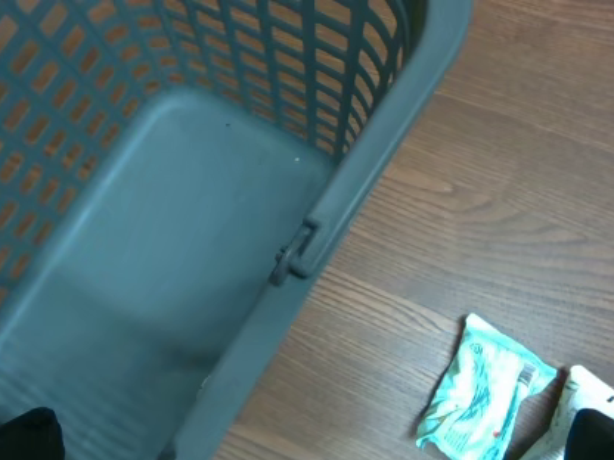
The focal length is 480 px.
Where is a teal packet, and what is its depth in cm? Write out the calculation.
Position in the image: (498, 373)
Edges: (450, 457), (514, 341)
Size in the image = √((514 − 450)² + (457 − 341)²) = 132 px
Physical size ≈ 11.5 cm
Depth = focal length × physical size / size in the image = 480 × 11.5 / 132 = 41.8 cm
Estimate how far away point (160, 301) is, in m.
0.451
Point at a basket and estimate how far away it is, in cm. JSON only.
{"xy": [98, 149], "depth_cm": 45.2}
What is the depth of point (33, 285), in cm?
45.8
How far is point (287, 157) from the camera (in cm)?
46.7
